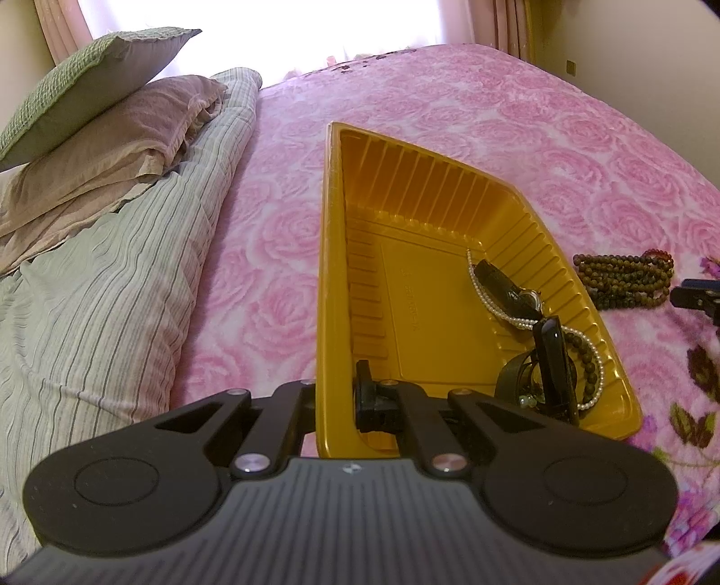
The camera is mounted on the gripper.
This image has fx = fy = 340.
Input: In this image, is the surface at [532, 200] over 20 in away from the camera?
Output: No
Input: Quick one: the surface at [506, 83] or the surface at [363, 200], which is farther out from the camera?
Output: The surface at [506, 83]
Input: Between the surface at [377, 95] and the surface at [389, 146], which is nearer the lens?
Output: The surface at [389, 146]
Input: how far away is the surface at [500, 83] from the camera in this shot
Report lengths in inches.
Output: 25.6 in
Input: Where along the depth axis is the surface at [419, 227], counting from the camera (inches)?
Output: 12.1 in
